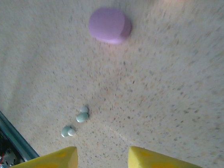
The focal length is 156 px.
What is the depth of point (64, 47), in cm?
28.4
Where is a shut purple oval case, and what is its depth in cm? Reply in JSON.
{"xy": [109, 24], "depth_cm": 19.4}
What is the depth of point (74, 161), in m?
0.082
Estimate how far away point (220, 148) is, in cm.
15.4
